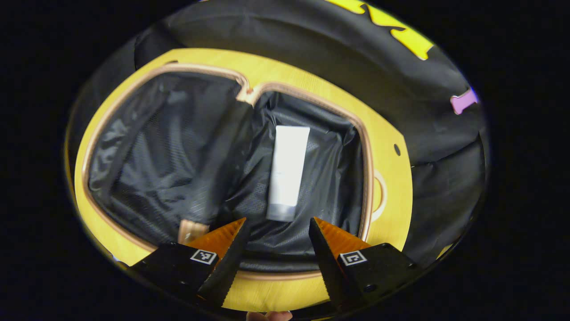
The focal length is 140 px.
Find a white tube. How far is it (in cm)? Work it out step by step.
Location: (287, 172)
Edge pixels: (270, 171), (302, 175)
Apparent size = √((302 − 270)² + (175 − 171)²) = 32 px
Physical size ≈ 4.8 cm
Distance from the camera = focal length × physical size / apparent size = 140 × 4.8 / 32 = 21.0 cm
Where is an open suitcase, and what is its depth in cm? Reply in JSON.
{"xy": [365, 178], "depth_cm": 21.5}
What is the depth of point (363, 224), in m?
0.189
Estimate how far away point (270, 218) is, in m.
0.204
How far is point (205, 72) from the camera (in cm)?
15.4
